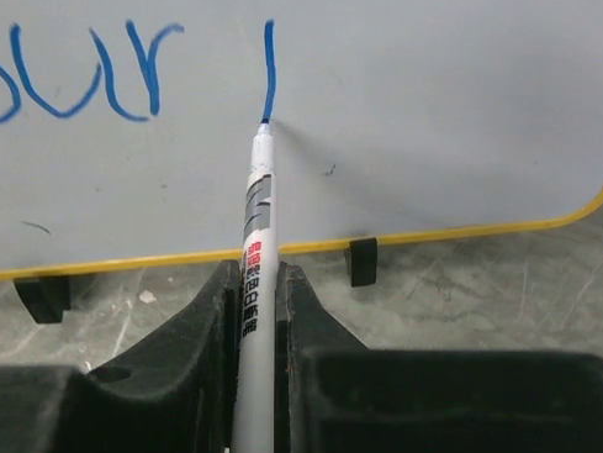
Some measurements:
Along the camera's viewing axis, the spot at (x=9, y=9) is 0.166 m out.
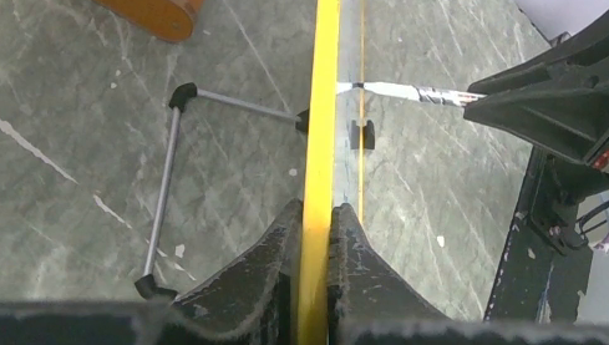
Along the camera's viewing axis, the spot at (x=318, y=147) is 0.128 m out.
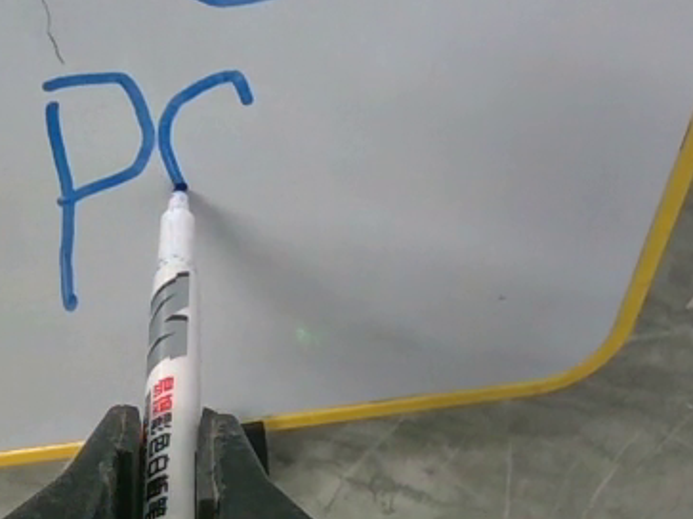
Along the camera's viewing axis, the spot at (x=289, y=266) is 0.221 m out.
